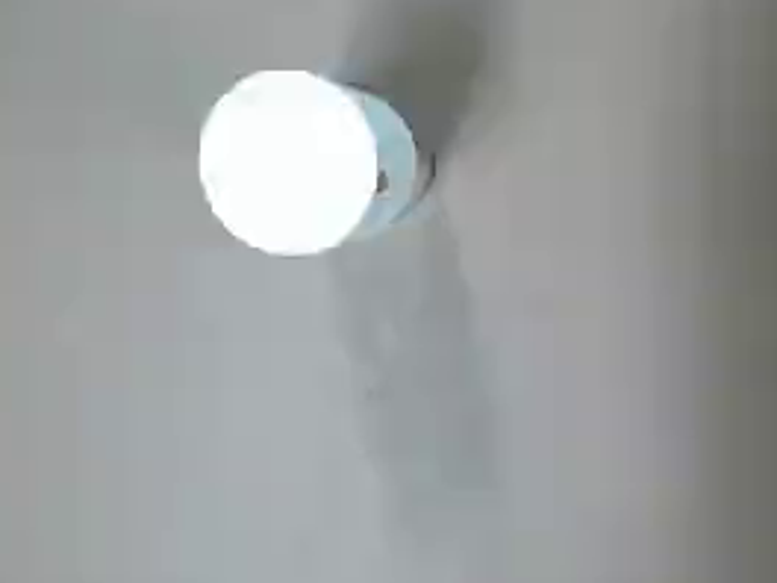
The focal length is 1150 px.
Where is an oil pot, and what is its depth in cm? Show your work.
Pixel: (292, 163)
Edges: (316, 75), (316, 254)
Apparent size = 254 - 75 = 179 px
True size ≈ 5.8 cm
Depth = focal length * true size / apparent size = 1150 * 5.8 / 179 = 37.3 cm
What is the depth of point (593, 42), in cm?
53.1
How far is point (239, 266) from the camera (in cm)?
56.0
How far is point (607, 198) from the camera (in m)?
0.55
